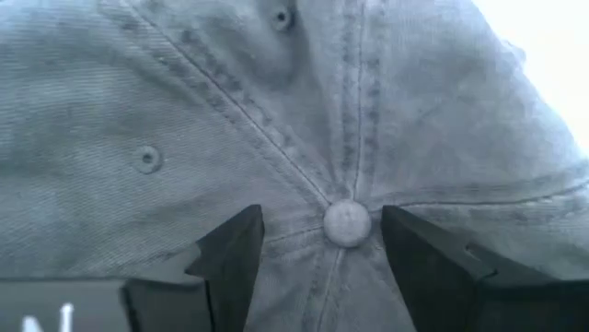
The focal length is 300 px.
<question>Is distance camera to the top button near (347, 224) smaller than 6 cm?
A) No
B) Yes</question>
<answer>A</answer>
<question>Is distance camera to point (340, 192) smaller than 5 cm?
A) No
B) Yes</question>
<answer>A</answer>
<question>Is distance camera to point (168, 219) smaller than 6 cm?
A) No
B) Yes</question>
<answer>A</answer>
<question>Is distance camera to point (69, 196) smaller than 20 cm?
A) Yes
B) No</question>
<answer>A</answer>
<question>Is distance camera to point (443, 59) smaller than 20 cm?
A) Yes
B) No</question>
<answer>A</answer>
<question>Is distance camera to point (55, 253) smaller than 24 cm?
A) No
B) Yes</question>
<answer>B</answer>
